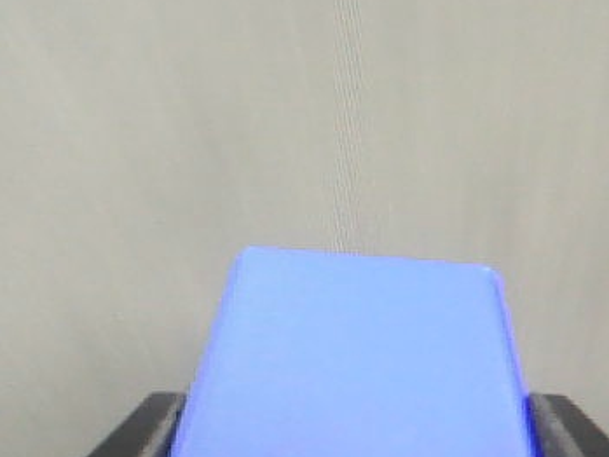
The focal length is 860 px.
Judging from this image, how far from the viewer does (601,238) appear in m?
0.32

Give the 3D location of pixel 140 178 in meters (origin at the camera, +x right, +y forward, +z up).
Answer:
(-0.062, 0.334, 0.019)

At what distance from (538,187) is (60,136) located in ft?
0.59

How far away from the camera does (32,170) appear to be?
1.020 ft

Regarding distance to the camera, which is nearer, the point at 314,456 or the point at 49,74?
the point at 314,456

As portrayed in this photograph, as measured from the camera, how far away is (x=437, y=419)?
10.5cm

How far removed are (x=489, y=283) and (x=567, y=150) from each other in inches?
8.05

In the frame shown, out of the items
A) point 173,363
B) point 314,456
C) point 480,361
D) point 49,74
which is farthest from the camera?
point 173,363

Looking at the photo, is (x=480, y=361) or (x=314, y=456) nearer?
(x=314, y=456)

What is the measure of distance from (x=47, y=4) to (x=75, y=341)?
0.13m

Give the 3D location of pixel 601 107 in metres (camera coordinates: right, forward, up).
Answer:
(0.116, 0.333, 0.048)

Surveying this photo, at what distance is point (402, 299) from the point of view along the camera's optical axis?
0.448 feet

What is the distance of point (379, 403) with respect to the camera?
108mm

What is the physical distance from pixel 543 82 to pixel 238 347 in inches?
9.88

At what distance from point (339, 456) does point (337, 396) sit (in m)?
0.01

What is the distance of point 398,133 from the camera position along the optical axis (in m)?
0.34

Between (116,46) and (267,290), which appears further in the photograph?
(116,46)

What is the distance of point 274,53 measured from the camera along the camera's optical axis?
31.2cm

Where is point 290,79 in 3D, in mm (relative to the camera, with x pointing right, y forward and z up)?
(-5, 317, 54)

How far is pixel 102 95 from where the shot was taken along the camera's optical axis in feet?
1.04

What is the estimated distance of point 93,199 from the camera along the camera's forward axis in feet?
1.07

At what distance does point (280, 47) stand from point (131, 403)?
149 millimetres

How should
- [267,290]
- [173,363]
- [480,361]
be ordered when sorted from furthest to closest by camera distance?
[173,363] → [267,290] → [480,361]
